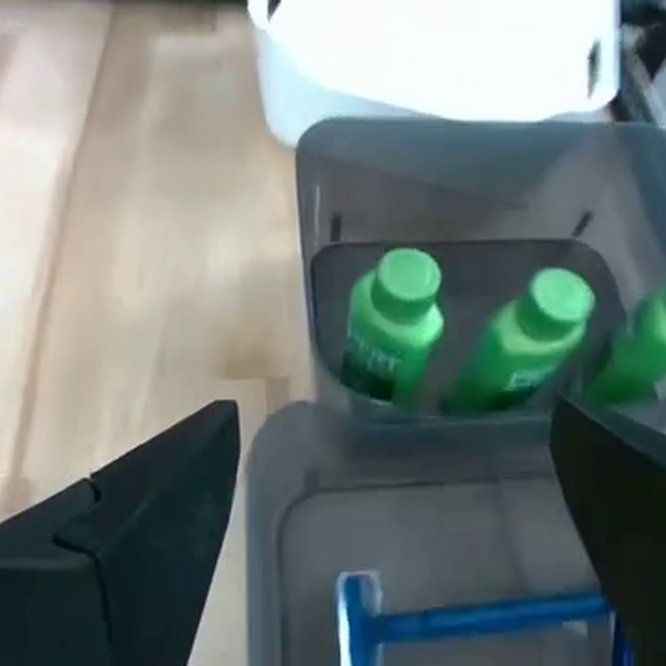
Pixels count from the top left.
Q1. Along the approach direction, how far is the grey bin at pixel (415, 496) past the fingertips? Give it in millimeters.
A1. 133 mm forward.

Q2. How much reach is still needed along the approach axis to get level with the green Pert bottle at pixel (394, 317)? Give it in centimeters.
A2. The green Pert bottle at pixel (394, 317) is 10.7 cm ahead.

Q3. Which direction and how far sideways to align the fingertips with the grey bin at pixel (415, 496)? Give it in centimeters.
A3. Approximately 1.7 cm to the right.

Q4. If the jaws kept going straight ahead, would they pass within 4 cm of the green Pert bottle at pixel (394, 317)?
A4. yes

